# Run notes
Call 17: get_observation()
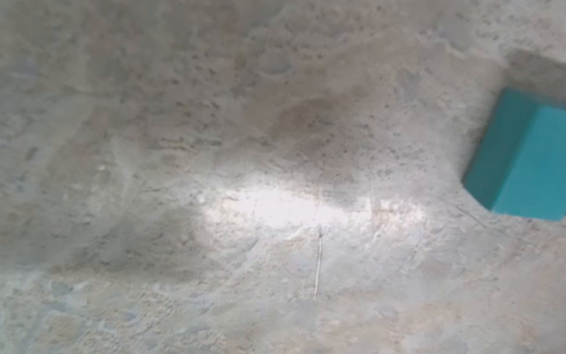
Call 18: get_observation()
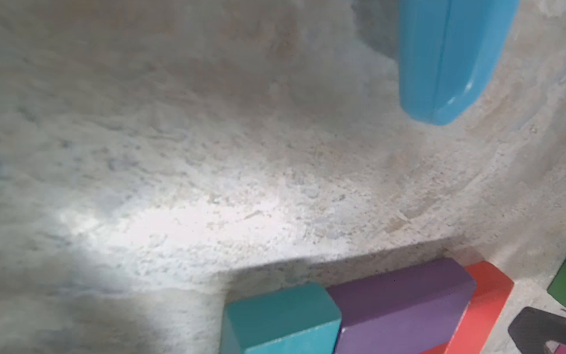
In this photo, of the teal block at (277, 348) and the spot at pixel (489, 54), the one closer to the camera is the spot at pixel (489, 54).
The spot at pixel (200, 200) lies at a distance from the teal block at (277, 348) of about 4 cm.
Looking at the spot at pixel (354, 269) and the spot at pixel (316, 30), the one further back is the spot at pixel (354, 269).
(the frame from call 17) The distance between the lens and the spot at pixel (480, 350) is 15 cm.
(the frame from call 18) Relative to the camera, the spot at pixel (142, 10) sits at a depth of 7 cm.
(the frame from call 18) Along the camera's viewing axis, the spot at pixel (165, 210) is 8 cm out.
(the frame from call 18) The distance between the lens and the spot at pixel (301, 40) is 8 cm.
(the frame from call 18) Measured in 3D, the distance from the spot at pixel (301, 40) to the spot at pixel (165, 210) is 4 cm.
